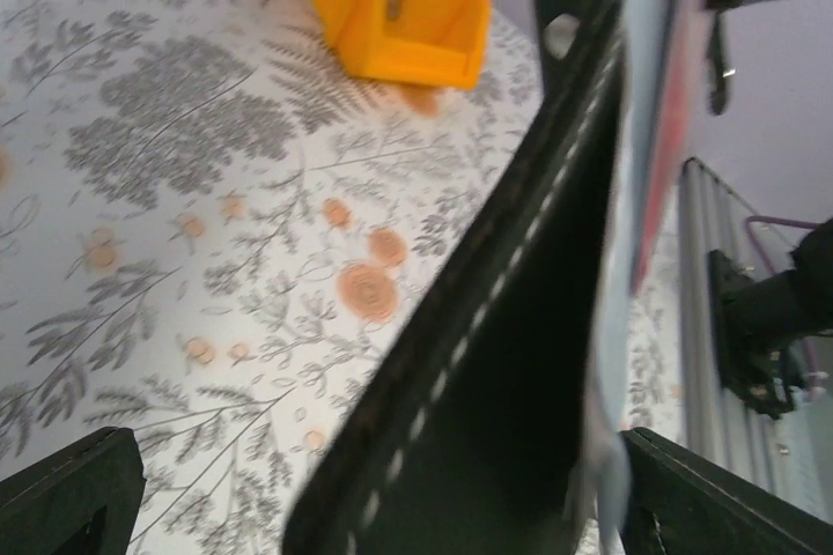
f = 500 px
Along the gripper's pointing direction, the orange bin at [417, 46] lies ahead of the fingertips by 0.35 m.
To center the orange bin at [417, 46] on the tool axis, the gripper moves 0.03 m to the right and 0.07 m up.
